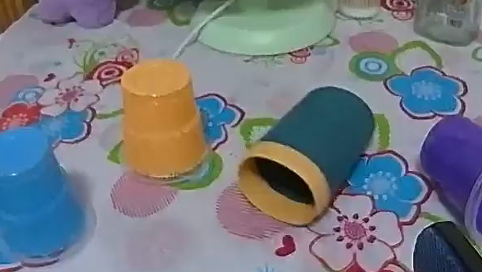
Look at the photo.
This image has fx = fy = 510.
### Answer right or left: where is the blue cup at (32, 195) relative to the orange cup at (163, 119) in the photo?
left

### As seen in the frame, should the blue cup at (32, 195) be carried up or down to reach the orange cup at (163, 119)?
up

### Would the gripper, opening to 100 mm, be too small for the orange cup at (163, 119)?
no

